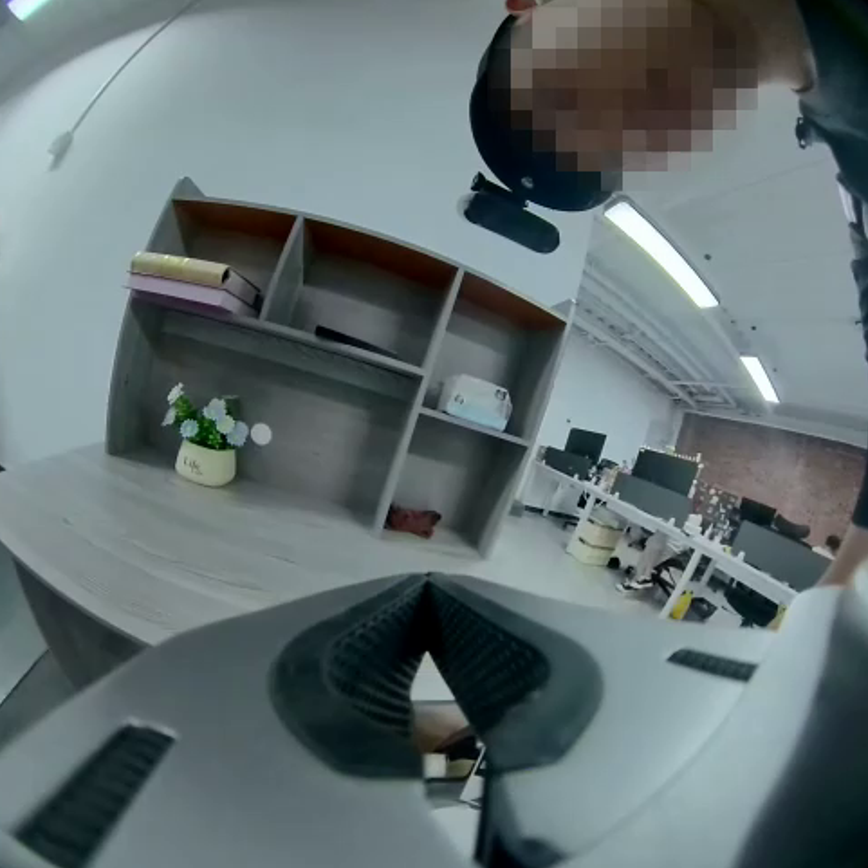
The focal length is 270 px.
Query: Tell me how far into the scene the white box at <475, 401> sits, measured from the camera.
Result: roughly 52.3 cm
